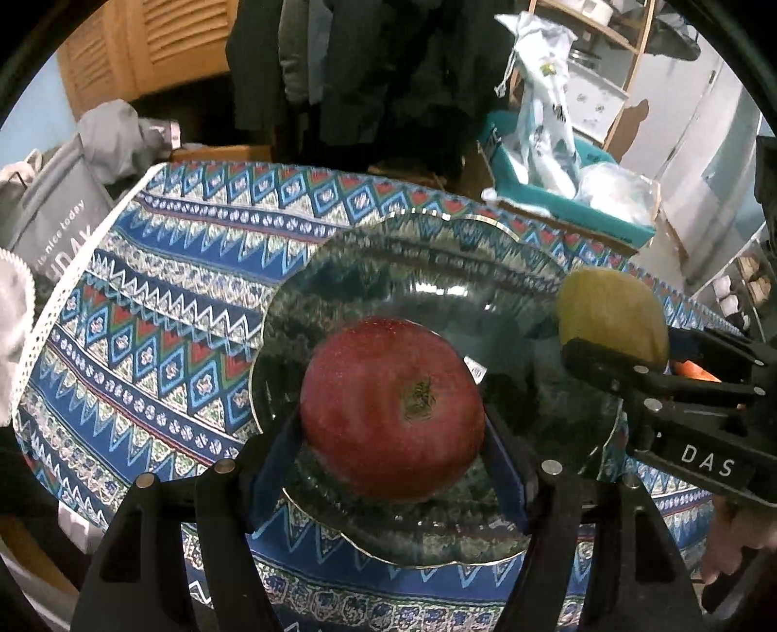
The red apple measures 5.8 centimetres across.
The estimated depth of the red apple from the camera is 8.2 centimetres.
